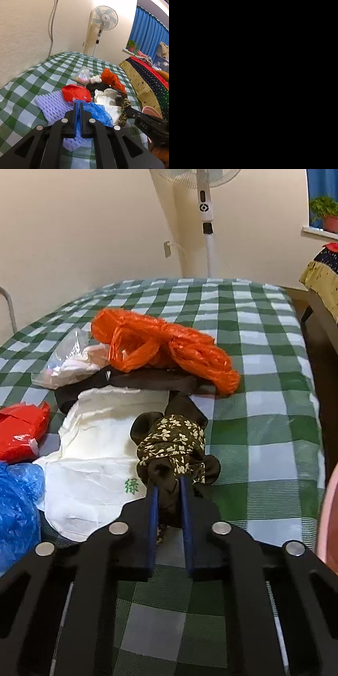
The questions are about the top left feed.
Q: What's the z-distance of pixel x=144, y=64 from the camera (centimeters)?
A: About 64.7 cm
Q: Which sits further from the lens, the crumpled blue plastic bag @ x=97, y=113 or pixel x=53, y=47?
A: Pixel x=53, y=47
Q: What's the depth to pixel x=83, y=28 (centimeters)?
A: About 84.5 cm
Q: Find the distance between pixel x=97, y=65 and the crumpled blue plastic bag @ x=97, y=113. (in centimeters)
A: About 39.6 cm
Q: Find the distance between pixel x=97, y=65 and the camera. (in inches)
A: About 19.6 in
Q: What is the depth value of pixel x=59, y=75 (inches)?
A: About 10.9 in
